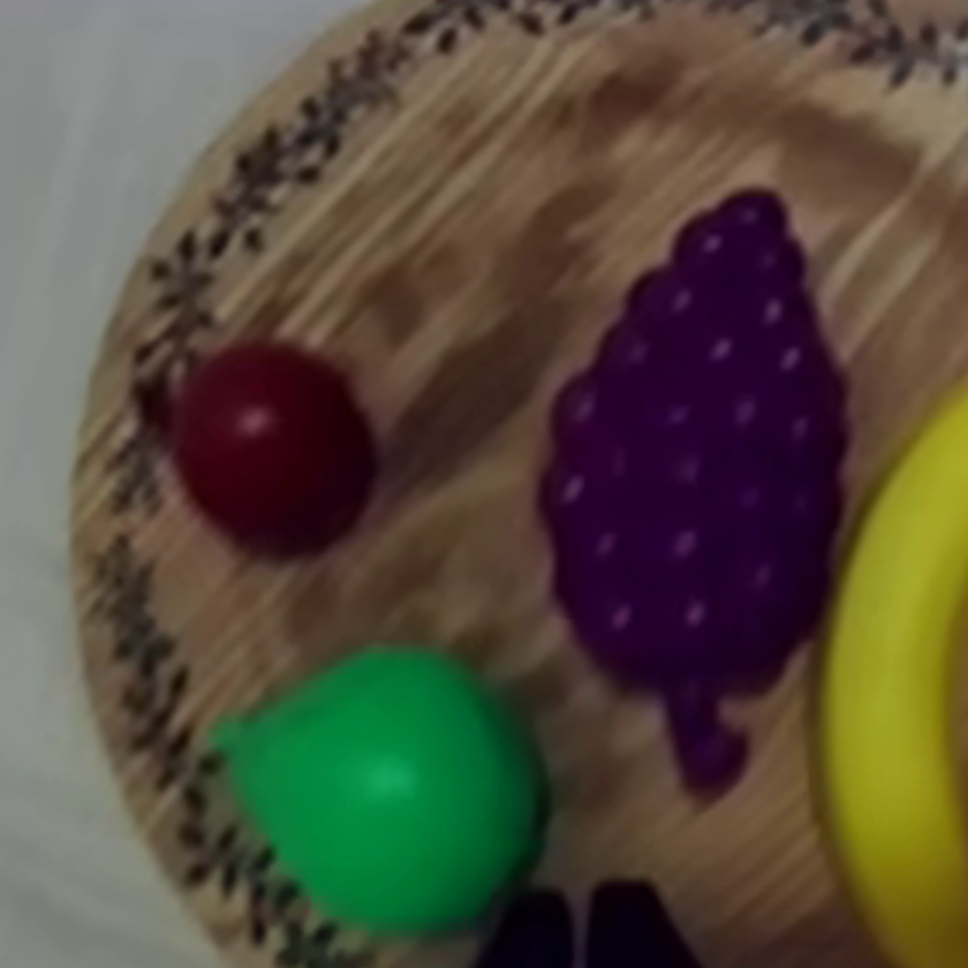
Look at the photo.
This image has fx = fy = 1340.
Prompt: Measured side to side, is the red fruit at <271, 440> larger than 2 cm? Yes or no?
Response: yes

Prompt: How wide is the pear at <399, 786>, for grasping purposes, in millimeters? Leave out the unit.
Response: 67

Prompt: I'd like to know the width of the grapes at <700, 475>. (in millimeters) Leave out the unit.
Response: 66

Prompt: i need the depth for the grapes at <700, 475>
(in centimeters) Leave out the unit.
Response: 28.5

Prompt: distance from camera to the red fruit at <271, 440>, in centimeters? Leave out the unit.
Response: 32.3

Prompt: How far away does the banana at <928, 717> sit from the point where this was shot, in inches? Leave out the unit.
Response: 11.4

